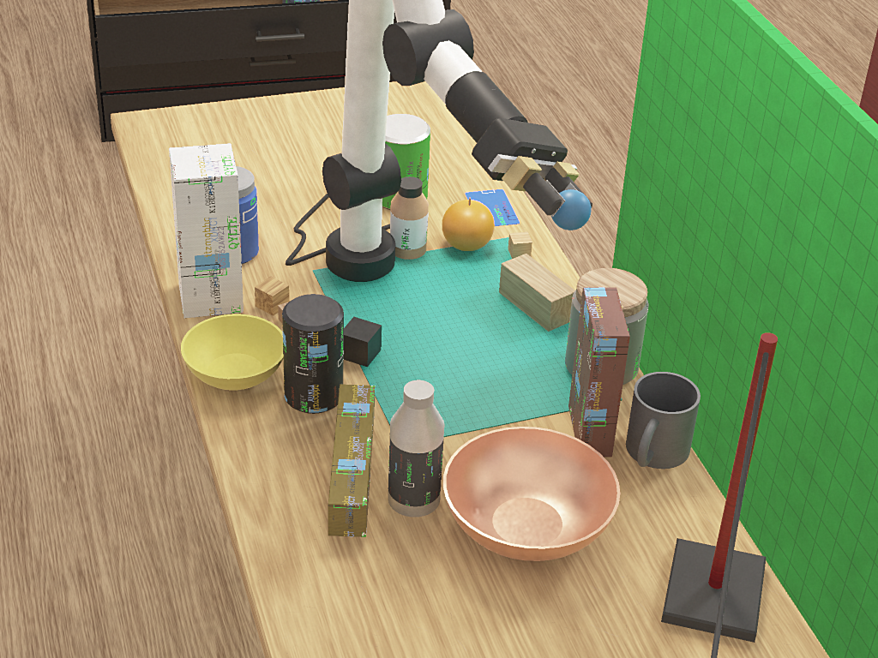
> Tell me the distance from the camera to the bottle seen at (409,219).
Around 1.92 m
> Give me the range from the camera to the box seen at (207,230).
Around 1.77 m
> How far away does the block seen at (362,341) sit from the point where this was shot?
Around 1.76 m
